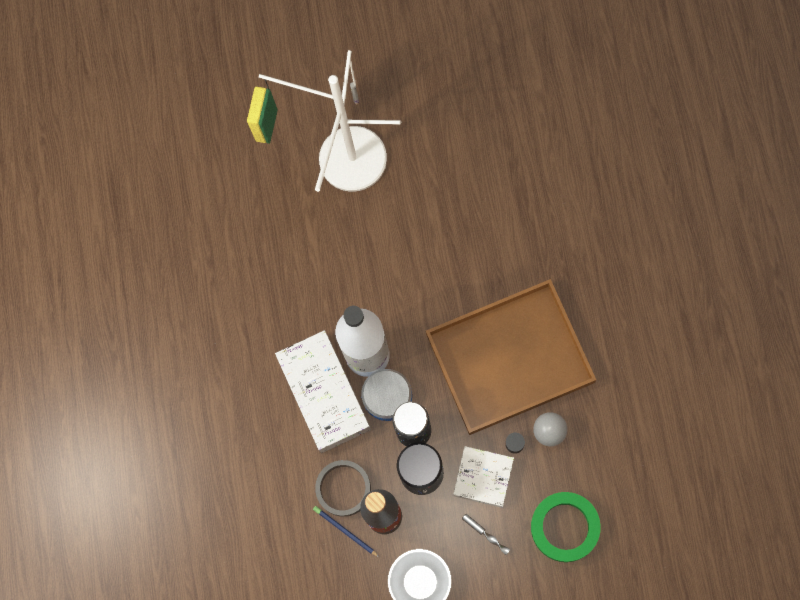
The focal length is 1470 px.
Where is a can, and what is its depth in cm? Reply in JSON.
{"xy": [420, 468], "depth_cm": 236.5}
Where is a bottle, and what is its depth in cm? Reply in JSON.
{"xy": [381, 511], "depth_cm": 225.5}
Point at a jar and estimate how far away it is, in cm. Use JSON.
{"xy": [412, 423], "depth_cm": 235.8}
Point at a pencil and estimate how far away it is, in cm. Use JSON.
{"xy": [345, 531], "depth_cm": 244.9}
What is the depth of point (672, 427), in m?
2.470
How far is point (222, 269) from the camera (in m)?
2.576
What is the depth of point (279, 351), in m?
2.493
